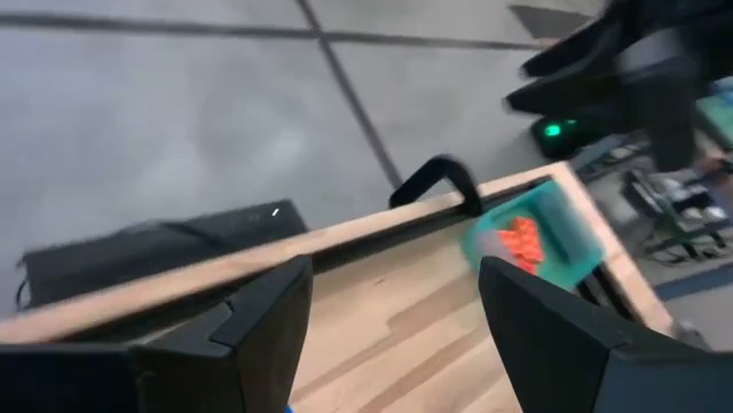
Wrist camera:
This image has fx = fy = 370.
**Question:** is the black clamp at pixel (442, 166) closer than 40 centimetres to the camera
Reply YES or NO.
**Answer:** NO.

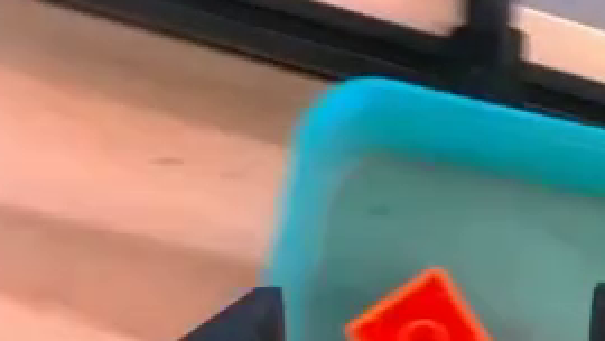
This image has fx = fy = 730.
**Question:** is the point at (124, 151) closer than 50 centimetres to the camera
Reply YES or NO.
**Answer:** YES.

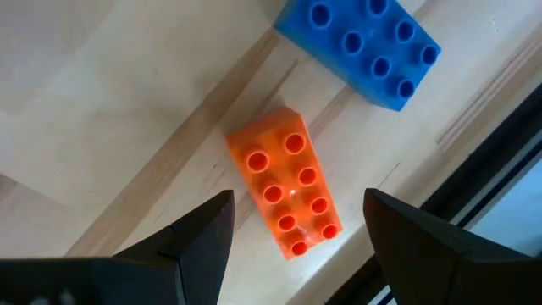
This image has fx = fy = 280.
**Question:** is the blue block at pixel (360, 46) closer than 4 centimetres to the camera
Reply YES or NO.
**Answer:** NO.

